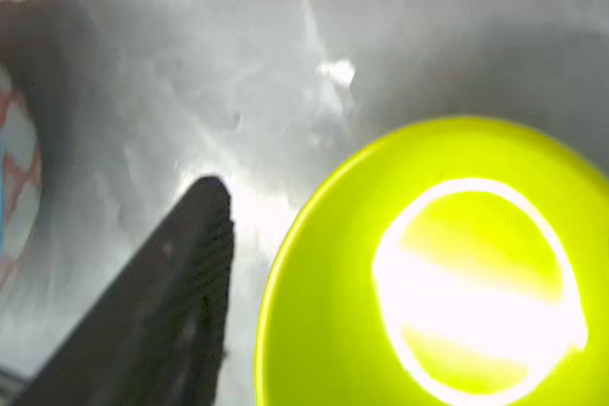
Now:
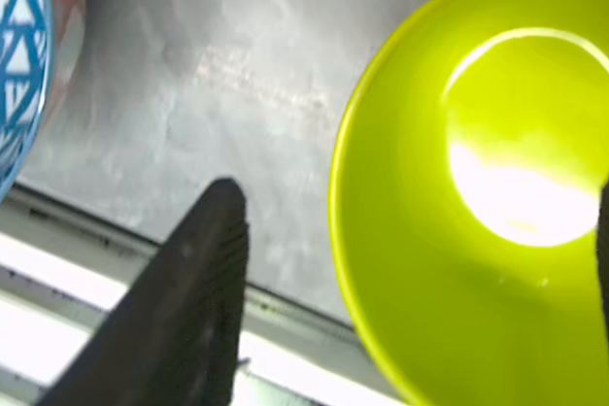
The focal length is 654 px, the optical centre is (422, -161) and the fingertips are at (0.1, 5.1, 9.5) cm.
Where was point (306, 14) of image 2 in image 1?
[253, 170]
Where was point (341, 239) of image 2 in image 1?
[268, 405]
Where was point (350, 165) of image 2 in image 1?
[278, 326]
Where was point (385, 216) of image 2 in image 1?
[321, 382]
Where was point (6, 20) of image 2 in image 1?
out of view
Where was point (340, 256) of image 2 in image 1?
out of view
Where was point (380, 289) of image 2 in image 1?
out of view
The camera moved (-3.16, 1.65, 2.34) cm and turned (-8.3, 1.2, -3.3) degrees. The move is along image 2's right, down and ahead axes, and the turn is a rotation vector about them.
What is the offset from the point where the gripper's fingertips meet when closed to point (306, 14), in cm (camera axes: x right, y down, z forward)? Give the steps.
In image 1: (253, 170)
Lens distortion: small
With the camera's turn undone = (253, 170) rotated by (8.3, -1.2, 3.3) degrees = (233, 50)
Parallax in x = 233 - 306 = -73 px
Pixels from centre = 233 - 422 = -189 px
Depth = (focal length * move right - pixels from centre * move ahead) / parallax = (654 * (-3.16) - (-189) * 2.34) / (-73) = (-2066.64 - (-442.26)) / (-73) = -1624.38 / (-73) = 22.3 cm
Right of the camera ≈ -4.0 cm
Down from the camera ≈ 5.6 cm
From the fingertips = (right, down, depth) - fingertips = (-4.0, 5.6, 22.3) - (0.1, 5.1, 9.5) = (-4.1, 0.5, 12.8) cm
Between the fingers? no
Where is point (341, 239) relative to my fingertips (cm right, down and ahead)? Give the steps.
In image 1: (268, 405)
Lens distortion: small
With the camera's turn undone = (268, 405) rotated by (8.3, -1.2, 3.3) degrees = (243, 250)
Parallax in x = 243 - 341 = -98 px
Pixels from centre = 243 - 422 = -179 px
Depth = (focal length * move right - pixels from centre * move ahead) / parallax = (654 * (-3.16) - (-179) * 2.34) / (-98) = (-2066.64 - (-418.86)) / (-98) = -1647.78 / (-98) = 16.8 cm
Right of the camera ≈ -2.1 cm
Down from the camera ≈ 9.6 cm
From the fingertips = (right, down, depth) - fingertips = (-2.1, 9.6, 16.8) - (0.1, 5.1, 9.5) = (-2.2, 4.5, 7.3) cm
Between the fingers? no
